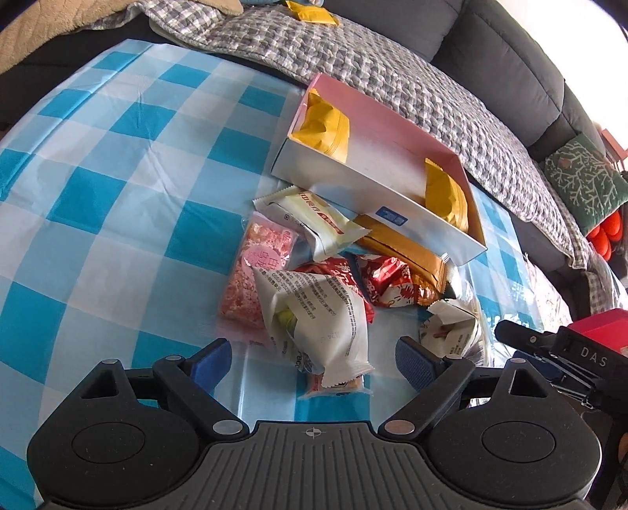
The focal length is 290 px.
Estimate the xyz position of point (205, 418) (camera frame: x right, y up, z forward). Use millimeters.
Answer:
(-27, -36, 63)

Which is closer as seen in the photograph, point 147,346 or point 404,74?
point 147,346

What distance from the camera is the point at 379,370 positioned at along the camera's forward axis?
0.218 m

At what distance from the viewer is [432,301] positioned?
0.242 m

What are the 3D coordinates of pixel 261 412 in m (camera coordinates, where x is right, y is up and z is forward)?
(-0.034, -0.090, 0.170)

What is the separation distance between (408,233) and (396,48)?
2.179 ft

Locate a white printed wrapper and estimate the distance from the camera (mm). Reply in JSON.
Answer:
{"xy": [318, 314], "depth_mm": 143}

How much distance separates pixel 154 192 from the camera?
0.677ft

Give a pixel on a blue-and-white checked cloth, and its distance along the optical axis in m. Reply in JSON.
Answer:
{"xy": [118, 157], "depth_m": 0.202}

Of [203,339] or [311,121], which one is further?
[311,121]

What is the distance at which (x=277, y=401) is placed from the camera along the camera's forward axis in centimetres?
17.8

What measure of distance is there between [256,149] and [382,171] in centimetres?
16.1

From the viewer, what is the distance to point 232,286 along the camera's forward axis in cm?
18.2

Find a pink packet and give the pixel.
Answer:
[255, 275]

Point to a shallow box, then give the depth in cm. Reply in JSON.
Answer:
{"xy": [345, 184], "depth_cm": 26.1}

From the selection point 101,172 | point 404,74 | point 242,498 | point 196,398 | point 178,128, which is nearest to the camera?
point 242,498

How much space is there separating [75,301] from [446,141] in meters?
0.547

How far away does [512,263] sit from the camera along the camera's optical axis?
1.381 ft

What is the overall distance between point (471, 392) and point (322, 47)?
0.505 meters

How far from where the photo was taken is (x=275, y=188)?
0.264 m

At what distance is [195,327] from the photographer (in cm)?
17.8
